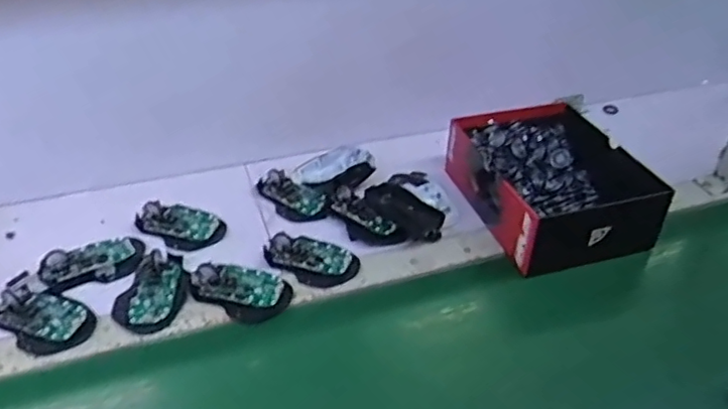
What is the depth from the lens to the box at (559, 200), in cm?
80.2
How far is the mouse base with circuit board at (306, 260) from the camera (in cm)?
73.1
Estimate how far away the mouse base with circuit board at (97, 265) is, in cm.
71.6
